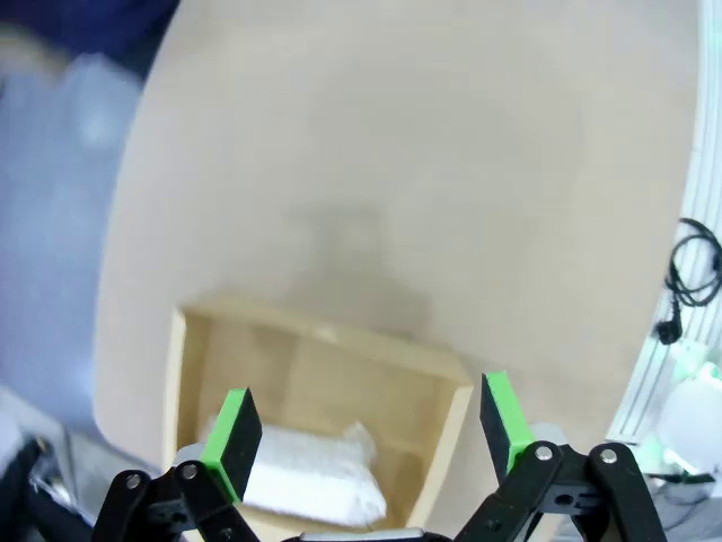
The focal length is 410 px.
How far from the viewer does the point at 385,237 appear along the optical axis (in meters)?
0.375

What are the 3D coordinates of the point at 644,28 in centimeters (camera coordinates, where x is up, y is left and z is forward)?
(28.6, -32.3, 32.8)

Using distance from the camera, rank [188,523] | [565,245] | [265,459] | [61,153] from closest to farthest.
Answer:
[188,523], [265,459], [565,245], [61,153]

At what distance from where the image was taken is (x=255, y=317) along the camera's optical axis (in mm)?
320

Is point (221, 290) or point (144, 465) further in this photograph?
point (144, 465)

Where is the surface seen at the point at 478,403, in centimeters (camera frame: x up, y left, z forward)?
(-12.8, -11.7, 39.3)

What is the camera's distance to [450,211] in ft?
1.212

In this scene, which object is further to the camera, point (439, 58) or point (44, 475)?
point (44, 475)

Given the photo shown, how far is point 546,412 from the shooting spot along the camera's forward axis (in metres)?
0.392

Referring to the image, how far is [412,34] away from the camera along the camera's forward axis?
346 mm

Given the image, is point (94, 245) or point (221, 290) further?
point (94, 245)

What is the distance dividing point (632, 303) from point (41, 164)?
2.007 meters

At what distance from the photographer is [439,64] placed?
1.147 ft

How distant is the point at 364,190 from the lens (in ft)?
1.214

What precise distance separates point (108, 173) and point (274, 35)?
1.332 metres

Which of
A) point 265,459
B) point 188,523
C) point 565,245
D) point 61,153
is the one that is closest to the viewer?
point 188,523

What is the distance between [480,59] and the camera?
0.347 metres

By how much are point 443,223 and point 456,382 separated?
0.146m

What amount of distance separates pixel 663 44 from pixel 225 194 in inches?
20.63

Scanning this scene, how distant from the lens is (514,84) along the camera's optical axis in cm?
34.9

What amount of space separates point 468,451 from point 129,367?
1.270 ft

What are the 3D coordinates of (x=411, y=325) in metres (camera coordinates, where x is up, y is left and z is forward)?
(-0.045, -0.045, 0.385)

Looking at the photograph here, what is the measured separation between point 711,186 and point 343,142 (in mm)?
584
